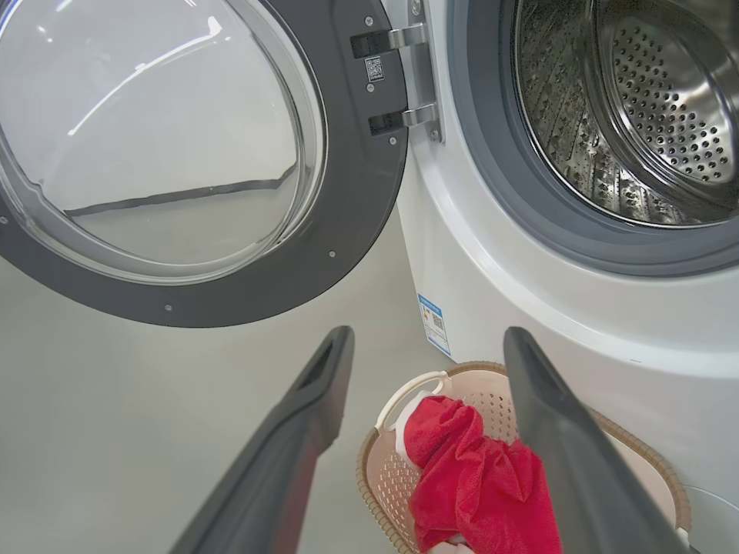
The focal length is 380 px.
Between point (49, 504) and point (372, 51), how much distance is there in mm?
724

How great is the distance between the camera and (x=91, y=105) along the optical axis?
0.32m

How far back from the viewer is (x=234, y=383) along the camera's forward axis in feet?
2.29

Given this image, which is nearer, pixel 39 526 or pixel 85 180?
pixel 85 180

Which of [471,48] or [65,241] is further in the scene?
[65,241]

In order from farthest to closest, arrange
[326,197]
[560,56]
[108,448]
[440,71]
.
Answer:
[108,448] > [560,56] > [326,197] > [440,71]

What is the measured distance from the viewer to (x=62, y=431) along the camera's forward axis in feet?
2.24

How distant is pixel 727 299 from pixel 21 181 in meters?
0.54

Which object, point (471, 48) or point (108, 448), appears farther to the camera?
point (108, 448)

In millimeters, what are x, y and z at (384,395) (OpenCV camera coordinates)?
(26, 188, 595)

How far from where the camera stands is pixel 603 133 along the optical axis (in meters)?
0.50

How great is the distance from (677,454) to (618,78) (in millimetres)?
469

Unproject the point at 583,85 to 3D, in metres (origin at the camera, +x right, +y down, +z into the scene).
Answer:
(0.297, -0.267, 0.486)

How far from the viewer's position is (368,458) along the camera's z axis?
0.39 m

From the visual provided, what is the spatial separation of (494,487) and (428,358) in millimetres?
313

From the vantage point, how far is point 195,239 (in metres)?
0.40

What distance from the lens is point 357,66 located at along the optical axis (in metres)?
0.35

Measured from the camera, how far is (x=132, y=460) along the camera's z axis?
602 mm

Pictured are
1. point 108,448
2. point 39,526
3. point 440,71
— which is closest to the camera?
point 440,71

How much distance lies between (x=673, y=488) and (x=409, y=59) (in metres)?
0.44

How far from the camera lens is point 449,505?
0.36 metres

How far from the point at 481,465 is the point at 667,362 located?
0.18 m

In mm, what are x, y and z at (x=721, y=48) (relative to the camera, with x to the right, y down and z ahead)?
(390, -257, 360)
